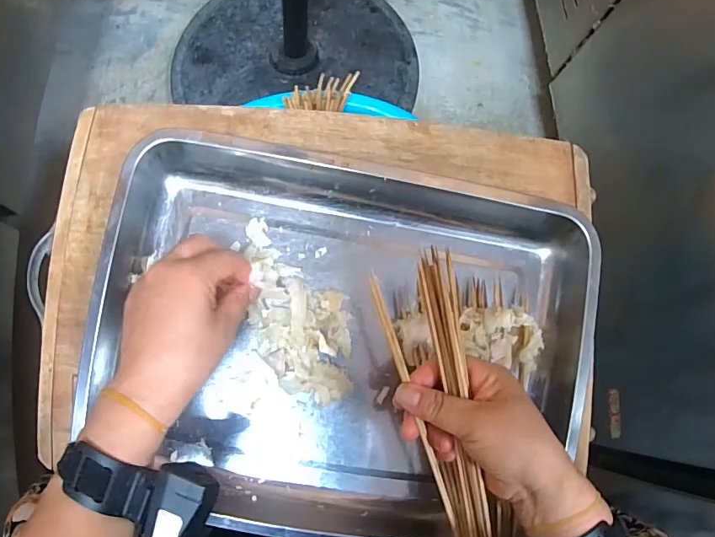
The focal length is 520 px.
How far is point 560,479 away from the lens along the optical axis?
28.0 cm

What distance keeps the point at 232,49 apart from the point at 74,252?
51.4 cm

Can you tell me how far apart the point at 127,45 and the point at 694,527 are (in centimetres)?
109.6

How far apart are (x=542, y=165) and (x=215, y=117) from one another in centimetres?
30.1

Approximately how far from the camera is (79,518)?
0.238m

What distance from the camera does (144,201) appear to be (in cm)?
37.9

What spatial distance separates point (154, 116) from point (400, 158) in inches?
8.88

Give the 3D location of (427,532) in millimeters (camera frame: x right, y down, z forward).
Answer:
(54, 209, 370)

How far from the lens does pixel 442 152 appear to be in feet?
1.472

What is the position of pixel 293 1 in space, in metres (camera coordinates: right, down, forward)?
(-0.086, -0.347, 0.610)

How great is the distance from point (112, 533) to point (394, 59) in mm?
781

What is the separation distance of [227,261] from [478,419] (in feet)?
0.624

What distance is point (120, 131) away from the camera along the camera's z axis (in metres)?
0.421

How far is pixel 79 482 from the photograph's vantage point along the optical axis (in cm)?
24.6

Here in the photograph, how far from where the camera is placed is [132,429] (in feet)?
0.868

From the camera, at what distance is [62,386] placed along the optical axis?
38.0cm

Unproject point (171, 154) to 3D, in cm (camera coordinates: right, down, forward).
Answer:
(-15.3, -9.2, 39.9)

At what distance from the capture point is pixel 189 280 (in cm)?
30.4
